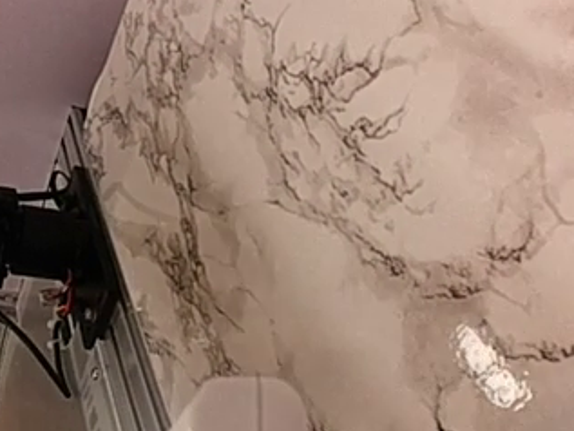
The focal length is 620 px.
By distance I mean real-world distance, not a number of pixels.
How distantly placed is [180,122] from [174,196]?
0.051 metres

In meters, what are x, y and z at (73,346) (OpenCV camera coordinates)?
(-0.189, 0.118, 0.526)

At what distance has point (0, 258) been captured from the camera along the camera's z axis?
47.1 centimetres

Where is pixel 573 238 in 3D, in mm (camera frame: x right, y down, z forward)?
(82, 6, 165)

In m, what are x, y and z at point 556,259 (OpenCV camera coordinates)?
(0.078, 0.012, 0.169)

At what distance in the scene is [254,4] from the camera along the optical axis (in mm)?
345

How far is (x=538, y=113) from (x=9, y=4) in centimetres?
56.4

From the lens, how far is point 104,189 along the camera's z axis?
526 mm

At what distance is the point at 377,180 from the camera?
240 millimetres

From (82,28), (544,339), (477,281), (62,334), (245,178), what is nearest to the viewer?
(544,339)

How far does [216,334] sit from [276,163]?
0.094 m

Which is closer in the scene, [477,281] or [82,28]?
[477,281]

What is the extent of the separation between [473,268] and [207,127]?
0.219m

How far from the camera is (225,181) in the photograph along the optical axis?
341mm

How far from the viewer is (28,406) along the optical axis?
2.155 feet

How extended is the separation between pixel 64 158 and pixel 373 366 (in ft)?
1.795

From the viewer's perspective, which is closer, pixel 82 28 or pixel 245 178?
pixel 245 178

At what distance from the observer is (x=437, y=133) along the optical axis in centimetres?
21.7

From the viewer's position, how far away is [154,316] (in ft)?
1.289

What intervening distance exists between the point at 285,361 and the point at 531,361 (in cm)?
12.5

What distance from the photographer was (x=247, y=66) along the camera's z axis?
34.1cm

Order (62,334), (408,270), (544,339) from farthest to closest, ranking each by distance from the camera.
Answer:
(62,334) > (408,270) > (544,339)

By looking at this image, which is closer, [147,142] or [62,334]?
[147,142]
